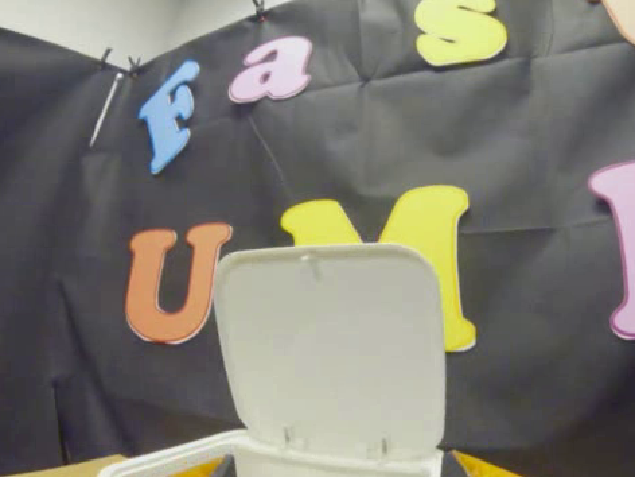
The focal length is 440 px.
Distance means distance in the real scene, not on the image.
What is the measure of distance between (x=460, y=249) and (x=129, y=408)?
2.805 ft

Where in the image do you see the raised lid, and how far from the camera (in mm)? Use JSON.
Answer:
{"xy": [332, 345], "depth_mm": 331}

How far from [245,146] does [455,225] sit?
530 millimetres

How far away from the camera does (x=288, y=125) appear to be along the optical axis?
904 millimetres

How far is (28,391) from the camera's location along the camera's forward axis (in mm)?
915

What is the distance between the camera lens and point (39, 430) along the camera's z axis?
2.935ft

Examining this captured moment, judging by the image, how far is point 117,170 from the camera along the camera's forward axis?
1.179 m

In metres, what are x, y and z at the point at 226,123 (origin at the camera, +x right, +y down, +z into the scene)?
(-0.226, -0.325, 1.015)

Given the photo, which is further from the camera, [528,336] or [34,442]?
[34,442]

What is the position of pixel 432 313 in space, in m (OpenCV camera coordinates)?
(0.084, 0.061, 0.301)

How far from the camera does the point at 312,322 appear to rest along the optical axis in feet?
1.113

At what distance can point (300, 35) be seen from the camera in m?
1.006

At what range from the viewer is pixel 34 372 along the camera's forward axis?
37.38 inches

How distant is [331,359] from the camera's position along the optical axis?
0.331 metres

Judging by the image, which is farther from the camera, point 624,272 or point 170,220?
point 170,220

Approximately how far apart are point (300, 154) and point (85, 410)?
3.041ft

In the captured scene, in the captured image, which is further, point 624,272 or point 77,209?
point 77,209

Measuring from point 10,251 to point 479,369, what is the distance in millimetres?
1188
